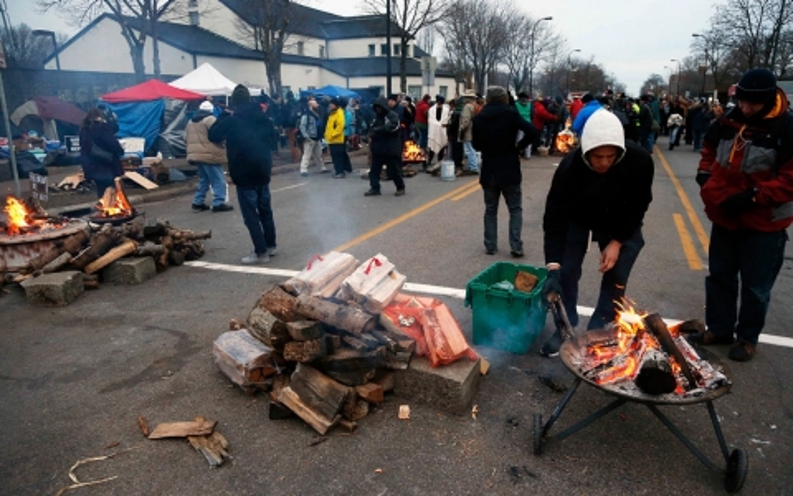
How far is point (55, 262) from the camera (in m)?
5.883
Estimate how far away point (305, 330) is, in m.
3.387
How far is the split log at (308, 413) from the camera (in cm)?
327.1
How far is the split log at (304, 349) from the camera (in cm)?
339.1
